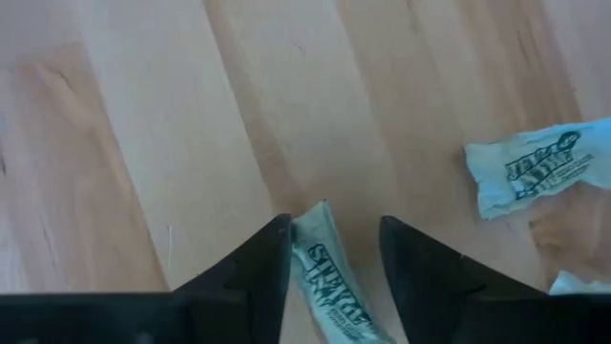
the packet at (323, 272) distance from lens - 10.8 centimetres
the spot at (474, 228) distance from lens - 11.6 centimetres
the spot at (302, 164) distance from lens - 11.1 centimetres
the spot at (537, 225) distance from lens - 11.8 centimetres
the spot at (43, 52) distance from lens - 10.4 centimetres
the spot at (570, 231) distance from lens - 11.9 centimetres
